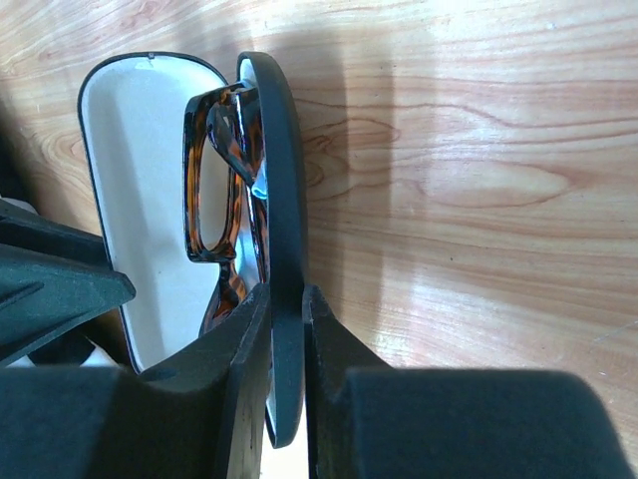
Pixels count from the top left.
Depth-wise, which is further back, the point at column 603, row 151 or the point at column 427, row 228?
point at column 427, row 228
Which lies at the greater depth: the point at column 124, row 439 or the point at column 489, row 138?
point at column 489, row 138
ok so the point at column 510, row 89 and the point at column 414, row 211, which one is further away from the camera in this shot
point at column 414, row 211
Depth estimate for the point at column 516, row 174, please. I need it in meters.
0.122
